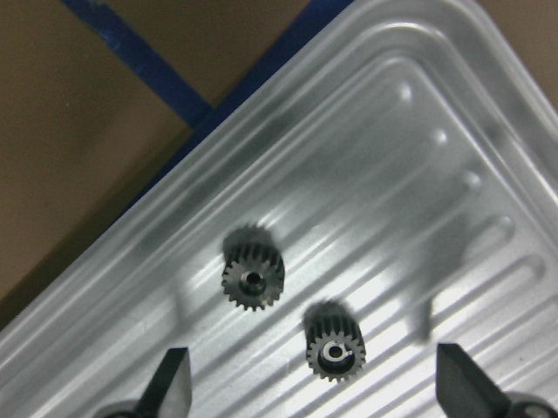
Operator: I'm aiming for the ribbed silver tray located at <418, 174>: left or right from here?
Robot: Right.
